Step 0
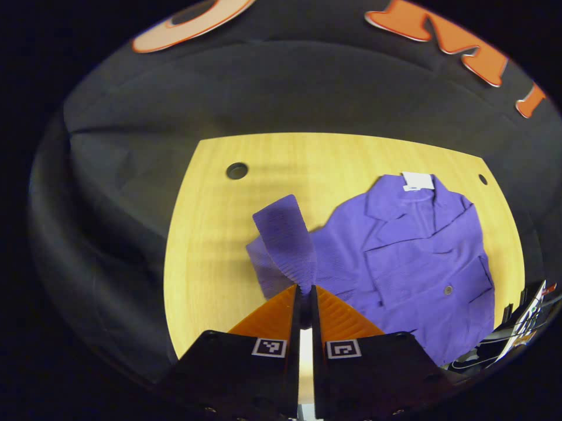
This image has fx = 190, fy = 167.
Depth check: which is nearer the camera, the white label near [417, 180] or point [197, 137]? The white label near [417, 180] is nearer.
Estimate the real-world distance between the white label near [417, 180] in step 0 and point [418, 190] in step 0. Straight line: 34 mm.
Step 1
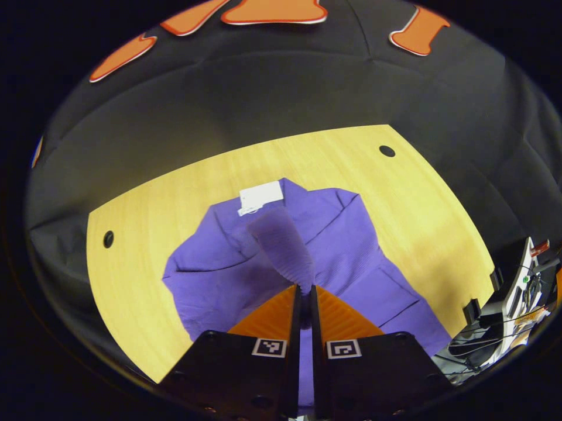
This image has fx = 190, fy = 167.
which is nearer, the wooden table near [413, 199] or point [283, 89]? Point [283, 89] is closer to the camera.
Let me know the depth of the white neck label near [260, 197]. The depth is 400 mm.
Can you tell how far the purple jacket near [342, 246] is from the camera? Depth: 330 mm.
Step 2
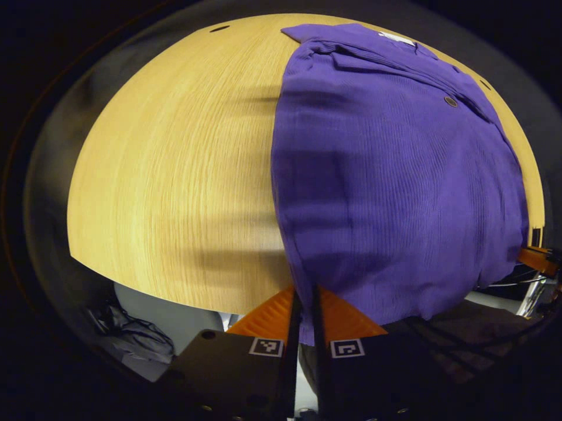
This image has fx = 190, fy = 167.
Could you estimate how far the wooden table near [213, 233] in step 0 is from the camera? 353 mm.
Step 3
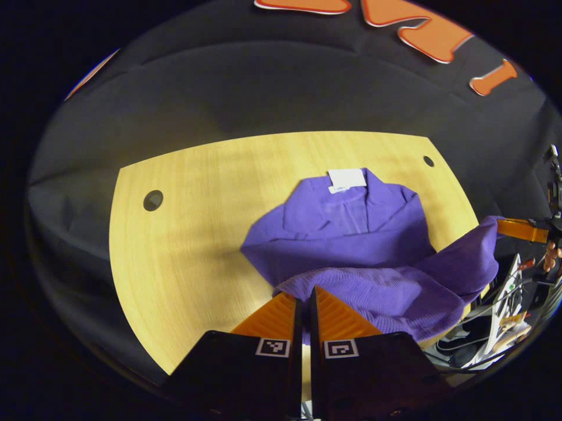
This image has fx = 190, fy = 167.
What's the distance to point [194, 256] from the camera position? I'd estimate 347 mm.
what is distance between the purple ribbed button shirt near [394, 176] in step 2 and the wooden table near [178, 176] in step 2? Looks like 197 mm.
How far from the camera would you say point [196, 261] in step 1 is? 330 mm or so.
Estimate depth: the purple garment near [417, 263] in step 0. It's 278 mm away.
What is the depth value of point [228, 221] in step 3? Estimated at 387 mm.
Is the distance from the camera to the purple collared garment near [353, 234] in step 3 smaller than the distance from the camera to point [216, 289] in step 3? no
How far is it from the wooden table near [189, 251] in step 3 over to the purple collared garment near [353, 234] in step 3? The distance is about 348 mm.
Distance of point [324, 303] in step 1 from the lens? The camera is 107 mm from point [324, 303] in step 1.
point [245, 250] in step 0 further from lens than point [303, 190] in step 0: no
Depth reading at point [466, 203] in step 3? About 451 mm.
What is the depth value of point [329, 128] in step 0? Its depth is about 435 mm.
